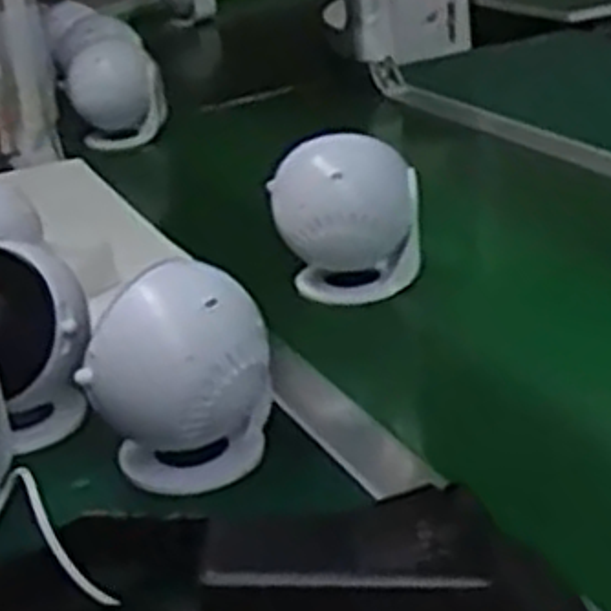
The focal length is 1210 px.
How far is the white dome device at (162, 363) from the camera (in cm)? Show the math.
Edge pixels: (174, 259), (174, 496)
True size ≈ 13.9 cm
Size in the image = 496 - 259 = 237 px
Distance from the camera = focal length · true size / size in the image = 1210 · 13.9 / 237 = 71.0 cm
